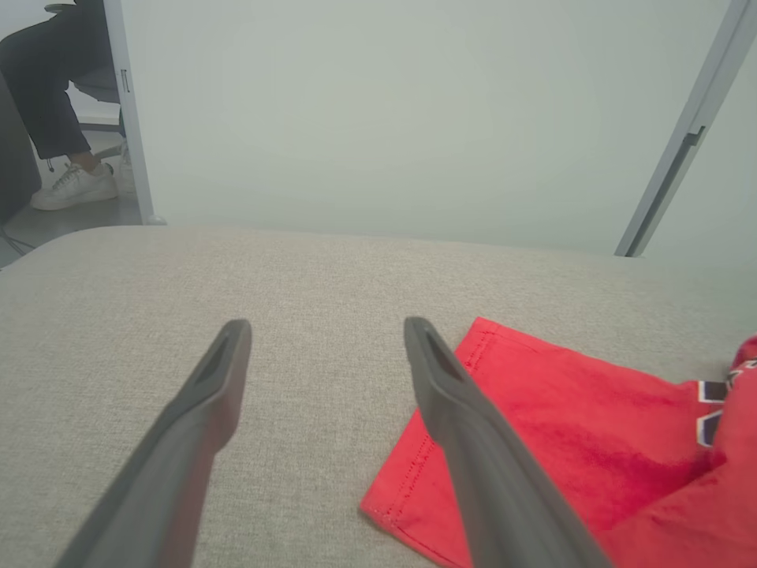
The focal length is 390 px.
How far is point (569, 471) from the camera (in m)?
0.198
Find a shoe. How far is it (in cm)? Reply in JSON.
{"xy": [80, 186], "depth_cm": 145.1}
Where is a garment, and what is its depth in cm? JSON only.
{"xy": [679, 462], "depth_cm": 19.2}
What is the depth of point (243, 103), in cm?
67.0
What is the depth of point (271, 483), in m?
0.194
